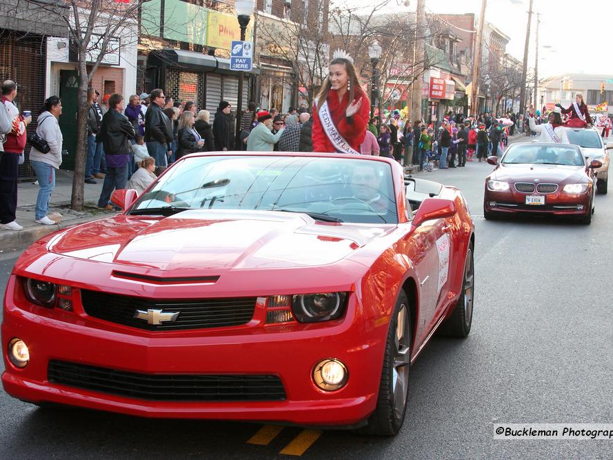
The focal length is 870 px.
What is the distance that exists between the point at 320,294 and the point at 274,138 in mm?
12172

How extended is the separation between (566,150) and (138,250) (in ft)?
44.7

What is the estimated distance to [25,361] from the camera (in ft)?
13.4

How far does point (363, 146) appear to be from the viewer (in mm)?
9387

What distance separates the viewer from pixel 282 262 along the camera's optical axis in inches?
156

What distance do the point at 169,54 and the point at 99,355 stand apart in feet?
65.2

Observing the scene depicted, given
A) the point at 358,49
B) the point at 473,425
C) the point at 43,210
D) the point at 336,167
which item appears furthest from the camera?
the point at 358,49

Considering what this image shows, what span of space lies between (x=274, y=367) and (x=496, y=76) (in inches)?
2885

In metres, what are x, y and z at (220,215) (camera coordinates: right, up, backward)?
(-0.49, 0.08, -4.94)

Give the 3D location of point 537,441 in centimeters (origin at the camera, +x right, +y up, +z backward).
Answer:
(119, -109, -451)

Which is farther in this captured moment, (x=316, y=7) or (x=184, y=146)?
(x=316, y=7)

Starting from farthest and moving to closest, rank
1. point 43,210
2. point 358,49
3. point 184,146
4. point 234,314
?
1. point 358,49
2. point 184,146
3. point 43,210
4. point 234,314

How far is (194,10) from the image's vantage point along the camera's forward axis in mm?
24510

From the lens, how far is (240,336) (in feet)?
12.3

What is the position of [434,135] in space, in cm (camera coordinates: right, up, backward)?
(575, 424, -3920)

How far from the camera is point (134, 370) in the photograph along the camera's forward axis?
375 centimetres

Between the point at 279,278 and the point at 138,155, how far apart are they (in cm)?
1080

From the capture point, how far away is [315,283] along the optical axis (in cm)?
380

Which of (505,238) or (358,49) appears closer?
(505,238)

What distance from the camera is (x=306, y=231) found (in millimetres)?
4610

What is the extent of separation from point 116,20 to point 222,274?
13935mm

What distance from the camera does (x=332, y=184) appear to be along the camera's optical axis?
5410mm
